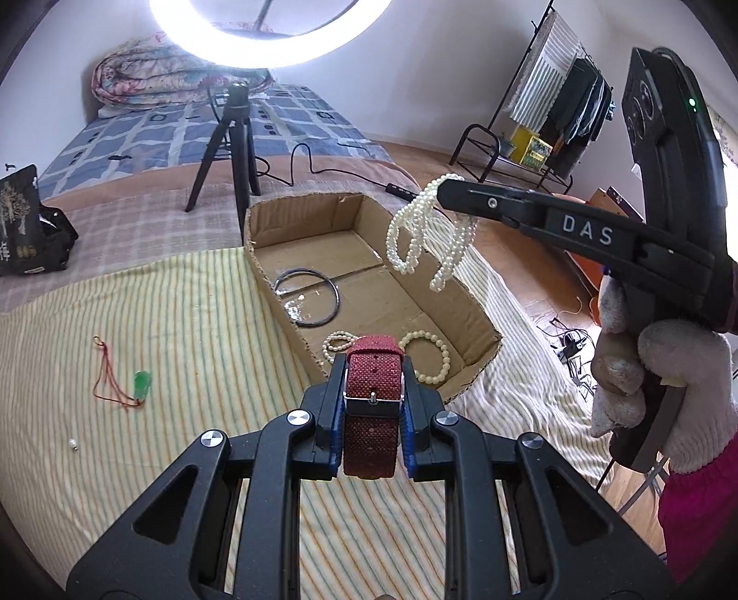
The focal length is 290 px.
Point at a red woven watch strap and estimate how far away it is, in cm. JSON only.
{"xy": [371, 443], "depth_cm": 9.0}
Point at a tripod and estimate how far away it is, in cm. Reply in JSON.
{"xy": [241, 158], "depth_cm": 27.7}
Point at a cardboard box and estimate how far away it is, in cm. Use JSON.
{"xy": [272, 295], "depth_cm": 22.3}
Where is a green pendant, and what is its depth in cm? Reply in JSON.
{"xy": [138, 383], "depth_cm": 17.7}
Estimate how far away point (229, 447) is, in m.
0.066
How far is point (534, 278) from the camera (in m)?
1.193
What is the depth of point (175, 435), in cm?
16.7
